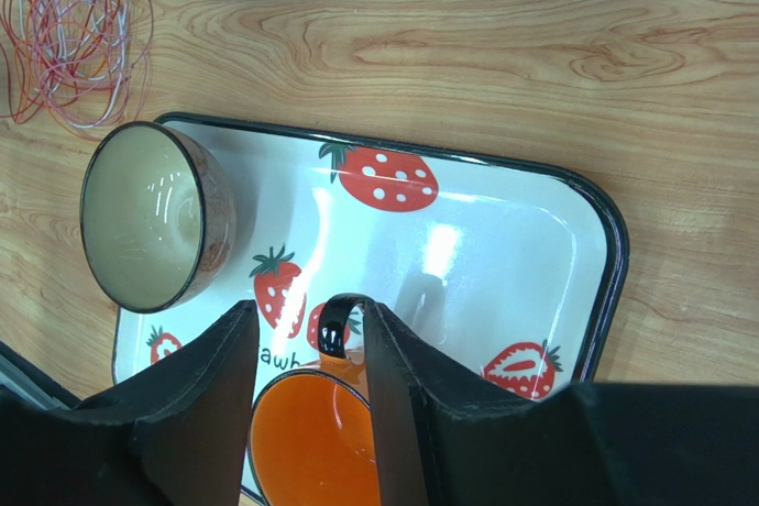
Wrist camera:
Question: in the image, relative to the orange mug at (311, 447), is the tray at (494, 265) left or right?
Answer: right

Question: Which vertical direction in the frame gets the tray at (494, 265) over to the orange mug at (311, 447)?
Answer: down

